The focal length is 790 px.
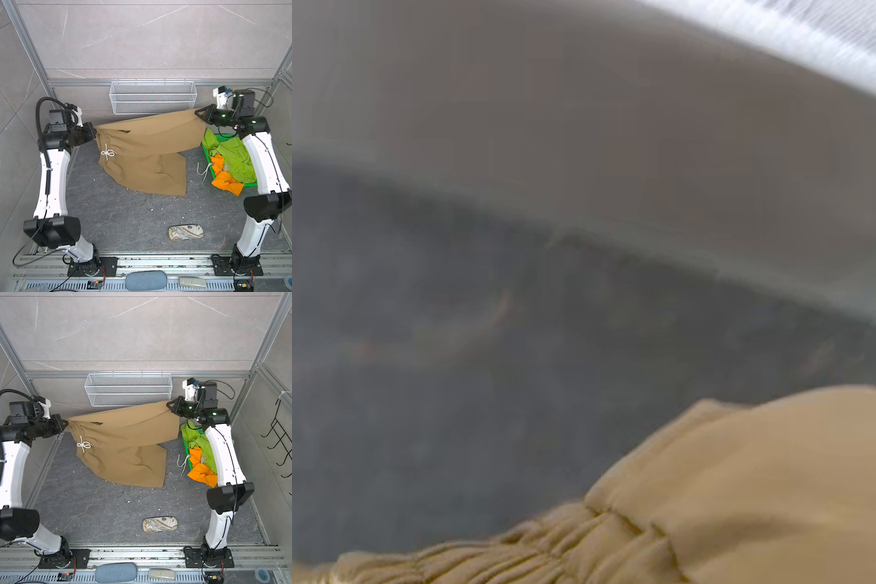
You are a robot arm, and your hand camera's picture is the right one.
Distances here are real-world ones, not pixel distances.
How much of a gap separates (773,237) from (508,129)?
23.7cm

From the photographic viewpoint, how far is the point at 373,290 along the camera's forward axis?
500 mm

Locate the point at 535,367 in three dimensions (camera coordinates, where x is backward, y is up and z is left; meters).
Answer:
(-0.529, -0.047, 0.032)

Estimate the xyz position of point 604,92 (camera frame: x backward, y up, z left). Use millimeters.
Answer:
(-501, 117, -13)

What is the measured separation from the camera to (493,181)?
1.847 ft

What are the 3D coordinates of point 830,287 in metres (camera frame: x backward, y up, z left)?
(-0.676, 0.004, -0.213)

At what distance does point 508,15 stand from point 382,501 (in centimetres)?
26.7

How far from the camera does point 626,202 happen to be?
59.5 cm

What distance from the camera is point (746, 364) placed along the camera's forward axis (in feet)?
2.005

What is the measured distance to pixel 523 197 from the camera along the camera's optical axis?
0.573m

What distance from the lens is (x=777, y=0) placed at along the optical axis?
0.985ft

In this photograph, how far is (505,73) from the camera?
1.602 feet

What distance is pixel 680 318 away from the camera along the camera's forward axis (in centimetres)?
60.0

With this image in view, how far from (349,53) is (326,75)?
0.026 metres

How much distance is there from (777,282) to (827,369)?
0.258ft

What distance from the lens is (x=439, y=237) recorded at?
536 mm
